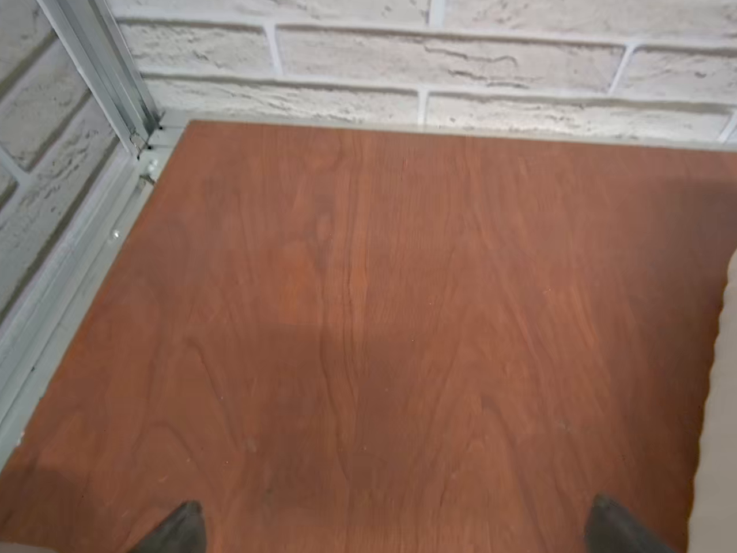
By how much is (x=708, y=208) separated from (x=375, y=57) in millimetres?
315

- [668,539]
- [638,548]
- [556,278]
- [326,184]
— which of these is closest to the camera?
[638,548]

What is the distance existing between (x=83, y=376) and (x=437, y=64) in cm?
36.0

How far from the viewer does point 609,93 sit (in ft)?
1.191

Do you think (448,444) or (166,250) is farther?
(166,250)

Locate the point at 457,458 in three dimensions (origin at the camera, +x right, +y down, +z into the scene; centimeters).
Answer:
(5.0, 9.6, 21.0)

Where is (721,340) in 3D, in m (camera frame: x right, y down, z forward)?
(0.220, 0.037, 0.222)

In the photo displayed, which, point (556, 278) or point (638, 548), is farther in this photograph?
point (556, 278)

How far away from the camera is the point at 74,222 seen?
0.372 metres

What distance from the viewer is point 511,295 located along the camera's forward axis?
0.267m

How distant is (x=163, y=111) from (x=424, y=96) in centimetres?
27.5

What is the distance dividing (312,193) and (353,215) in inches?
1.68

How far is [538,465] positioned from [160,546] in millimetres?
191

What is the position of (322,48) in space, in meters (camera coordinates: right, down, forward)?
(-0.041, -0.196, 0.369)

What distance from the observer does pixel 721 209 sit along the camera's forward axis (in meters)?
0.302

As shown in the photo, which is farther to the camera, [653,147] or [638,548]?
[653,147]

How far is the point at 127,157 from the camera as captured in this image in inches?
15.72

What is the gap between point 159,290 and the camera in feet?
0.934

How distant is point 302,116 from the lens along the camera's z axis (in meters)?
0.420

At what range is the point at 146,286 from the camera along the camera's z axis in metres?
0.288

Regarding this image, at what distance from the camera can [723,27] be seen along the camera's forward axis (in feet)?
1.046

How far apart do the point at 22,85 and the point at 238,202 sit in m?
0.176

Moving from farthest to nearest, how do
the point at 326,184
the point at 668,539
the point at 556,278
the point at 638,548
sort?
the point at 326,184 > the point at 556,278 > the point at 668,539 > the point at 638,548
